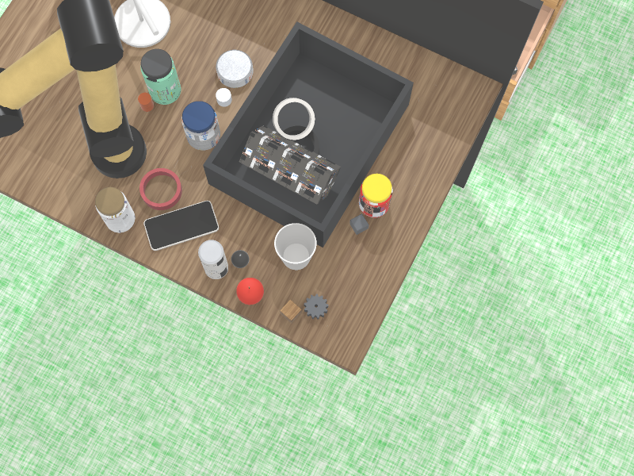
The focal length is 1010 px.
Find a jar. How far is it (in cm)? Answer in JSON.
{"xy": [115, 209], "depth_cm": 213.6}
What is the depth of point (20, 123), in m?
1.938
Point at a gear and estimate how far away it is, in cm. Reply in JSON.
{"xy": [317, 309], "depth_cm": 219.0}
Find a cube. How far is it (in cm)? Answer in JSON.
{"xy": [291, 311], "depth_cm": 217.4}
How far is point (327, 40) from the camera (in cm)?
226.5
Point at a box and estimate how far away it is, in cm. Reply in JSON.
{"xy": [289, 164], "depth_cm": 219.6}
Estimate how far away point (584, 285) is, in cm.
297.0
